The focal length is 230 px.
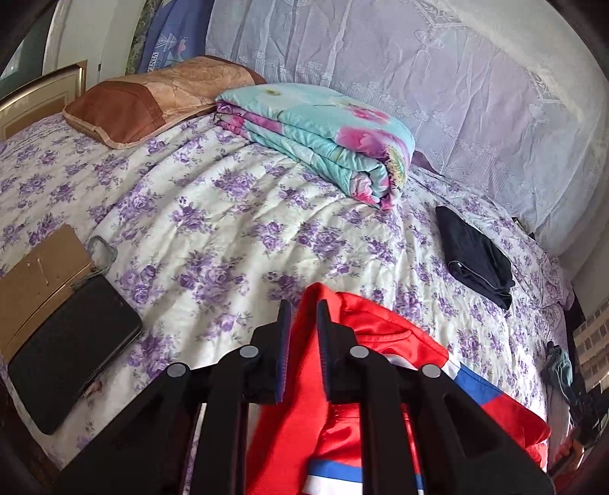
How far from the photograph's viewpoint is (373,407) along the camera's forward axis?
0.048 meters

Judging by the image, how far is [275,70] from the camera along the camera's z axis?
0.657 m

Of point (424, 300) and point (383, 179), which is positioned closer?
point (424, 300)

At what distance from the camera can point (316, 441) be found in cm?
12.3

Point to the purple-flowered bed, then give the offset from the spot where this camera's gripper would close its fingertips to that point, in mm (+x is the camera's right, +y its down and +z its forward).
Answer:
(228, 213), offset (-94, -81, 157)

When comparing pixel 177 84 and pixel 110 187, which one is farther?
pixel 177 84

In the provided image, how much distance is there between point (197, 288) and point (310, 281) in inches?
4.83

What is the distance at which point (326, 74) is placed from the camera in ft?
2.049

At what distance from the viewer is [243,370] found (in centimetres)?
6.6

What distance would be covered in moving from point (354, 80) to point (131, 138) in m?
0.668

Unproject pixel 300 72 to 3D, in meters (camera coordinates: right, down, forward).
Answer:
(-0.006, -0.615, 0.644)

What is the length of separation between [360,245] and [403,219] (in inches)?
7.67

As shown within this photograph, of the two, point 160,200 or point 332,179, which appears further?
point 332,179

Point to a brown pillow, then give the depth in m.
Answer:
(152,99), 0.322 m

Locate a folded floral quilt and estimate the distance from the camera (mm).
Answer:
(324, 137), 408 mm

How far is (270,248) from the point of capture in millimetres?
269

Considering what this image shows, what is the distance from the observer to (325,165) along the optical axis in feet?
1.378

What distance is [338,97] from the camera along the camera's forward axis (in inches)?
22.64

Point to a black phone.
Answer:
(72,350)

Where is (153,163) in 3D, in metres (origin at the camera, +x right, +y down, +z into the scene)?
(-0.229, -0.133, 0.289)

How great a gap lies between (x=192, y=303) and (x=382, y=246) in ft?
0.907
